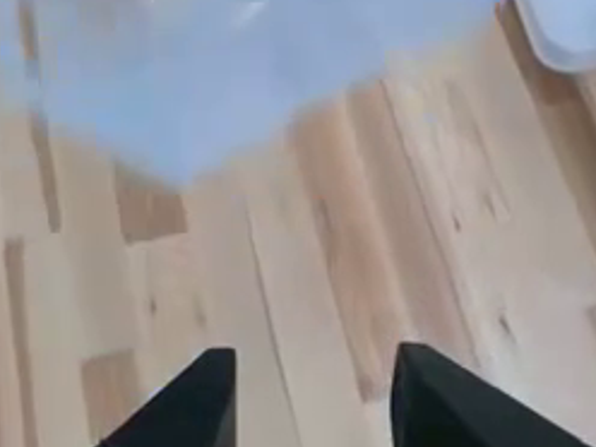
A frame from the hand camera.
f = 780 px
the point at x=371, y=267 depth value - 54.0cm.
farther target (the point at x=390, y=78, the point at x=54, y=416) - The point at x=390, y=78.
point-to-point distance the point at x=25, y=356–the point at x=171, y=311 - 10.7cm.
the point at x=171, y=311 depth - 53.7cm.
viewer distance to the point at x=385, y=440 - 49.4cm.
